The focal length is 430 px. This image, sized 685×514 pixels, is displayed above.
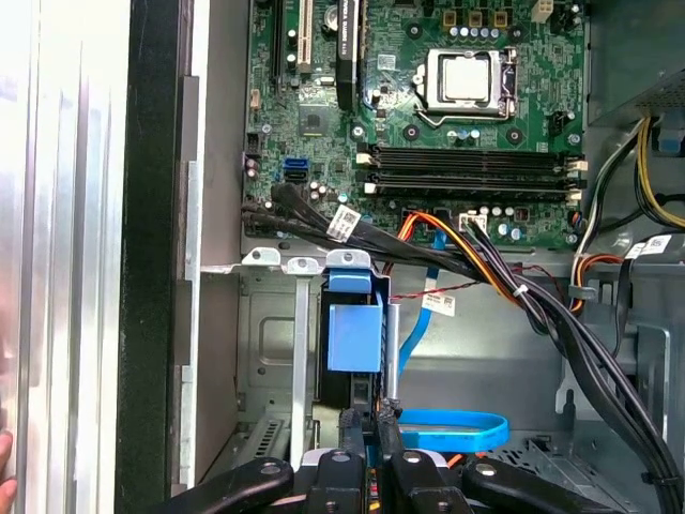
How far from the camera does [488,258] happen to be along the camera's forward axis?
0.844 ft

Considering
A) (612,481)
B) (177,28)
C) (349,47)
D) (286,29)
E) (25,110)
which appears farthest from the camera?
(25,110)

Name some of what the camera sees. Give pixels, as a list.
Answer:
- flat blue cable (451,428)

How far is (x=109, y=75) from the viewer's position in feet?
1.079

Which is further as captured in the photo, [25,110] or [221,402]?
[25,110]

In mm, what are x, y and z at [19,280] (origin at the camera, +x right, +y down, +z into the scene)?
(-252, 13, 329)

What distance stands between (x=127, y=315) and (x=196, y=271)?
0.092 feet

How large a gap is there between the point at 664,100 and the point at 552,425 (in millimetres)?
238

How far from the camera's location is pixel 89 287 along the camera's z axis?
1.080ft

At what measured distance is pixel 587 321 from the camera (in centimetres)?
27.4

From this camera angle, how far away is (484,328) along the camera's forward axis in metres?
0.324

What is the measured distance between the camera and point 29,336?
330 mm

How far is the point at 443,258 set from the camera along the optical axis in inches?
9.90

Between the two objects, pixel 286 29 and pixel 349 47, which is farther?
pixel 286 29

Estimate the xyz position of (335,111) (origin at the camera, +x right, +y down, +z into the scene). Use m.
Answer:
(-0.004, -0.109, 0.307)

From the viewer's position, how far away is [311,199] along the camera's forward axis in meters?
0.302

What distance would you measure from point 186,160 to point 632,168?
1.023ft

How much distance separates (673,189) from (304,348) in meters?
0.314
